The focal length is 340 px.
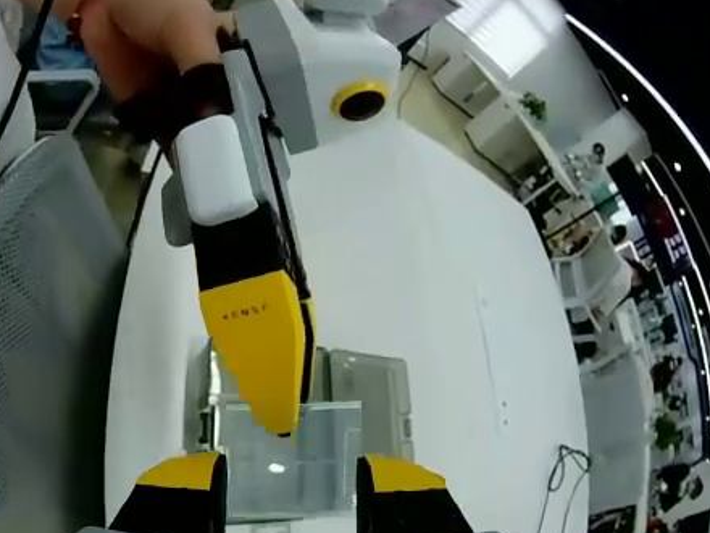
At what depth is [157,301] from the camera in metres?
0.281

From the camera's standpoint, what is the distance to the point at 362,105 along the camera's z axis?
147mm

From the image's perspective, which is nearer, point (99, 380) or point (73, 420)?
point (73, 420)

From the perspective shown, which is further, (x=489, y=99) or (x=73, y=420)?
(x=489, y=99)

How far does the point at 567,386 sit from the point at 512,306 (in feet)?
1.136

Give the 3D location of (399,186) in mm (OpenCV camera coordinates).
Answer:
(88, -153, 641)

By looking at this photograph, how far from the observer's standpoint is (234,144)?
0.099 metres

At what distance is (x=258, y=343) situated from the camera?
0.106m

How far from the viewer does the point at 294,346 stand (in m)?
0.108

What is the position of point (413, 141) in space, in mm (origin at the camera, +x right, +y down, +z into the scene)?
(154, -310, 803)

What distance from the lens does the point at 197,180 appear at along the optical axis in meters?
0.096

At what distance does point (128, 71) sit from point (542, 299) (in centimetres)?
102.7

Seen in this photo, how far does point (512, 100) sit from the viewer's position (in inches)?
134.95

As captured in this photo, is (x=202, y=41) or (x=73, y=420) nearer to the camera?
(x=202, y=41)

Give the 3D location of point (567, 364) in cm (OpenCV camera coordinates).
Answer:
(64.5, 25.9, 84.5)

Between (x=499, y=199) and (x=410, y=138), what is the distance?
394mm

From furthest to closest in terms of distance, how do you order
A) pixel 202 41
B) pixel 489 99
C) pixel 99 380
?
pixel 489 99, pixel 99 380, pixel 202 41

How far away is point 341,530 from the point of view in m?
0.277

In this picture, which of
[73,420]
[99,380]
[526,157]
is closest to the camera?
[73,420]

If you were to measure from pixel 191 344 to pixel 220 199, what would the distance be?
23.5 cm

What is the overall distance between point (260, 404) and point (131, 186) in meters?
1.227

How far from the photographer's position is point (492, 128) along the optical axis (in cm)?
348.1

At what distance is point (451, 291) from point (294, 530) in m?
0.446
